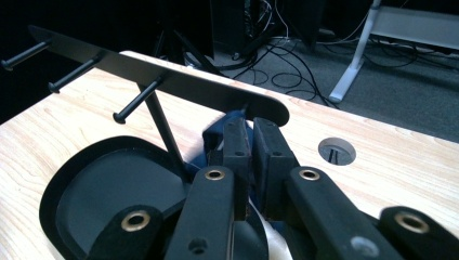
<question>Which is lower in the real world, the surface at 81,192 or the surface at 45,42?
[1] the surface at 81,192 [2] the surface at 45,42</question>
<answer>[1] the surface at 81,192</answer>
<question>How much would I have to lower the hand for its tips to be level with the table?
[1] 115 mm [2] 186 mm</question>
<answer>[2] 186 mm</answer>
